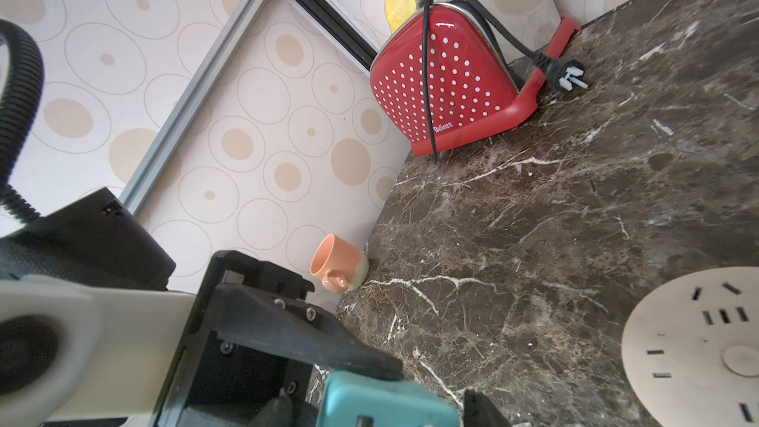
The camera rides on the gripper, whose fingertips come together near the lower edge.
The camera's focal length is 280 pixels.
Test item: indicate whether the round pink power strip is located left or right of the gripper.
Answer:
right
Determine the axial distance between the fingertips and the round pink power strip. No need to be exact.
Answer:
49mm
